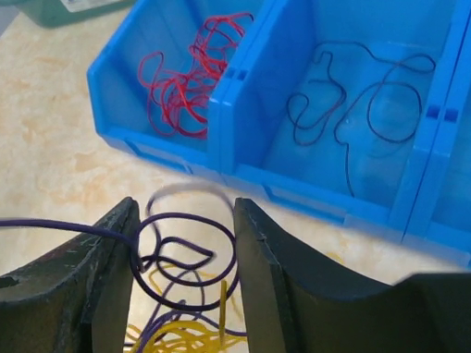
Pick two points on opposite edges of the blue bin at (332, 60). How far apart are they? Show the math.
Real size ~ 15.0 cm
Edges: (257, 37), (445, 95)
Apparent size = sqrt((445 - 257)**2 + (95 - 37)**2) = 197 px
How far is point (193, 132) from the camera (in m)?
0.444
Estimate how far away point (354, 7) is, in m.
0.409
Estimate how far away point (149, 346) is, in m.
0.349
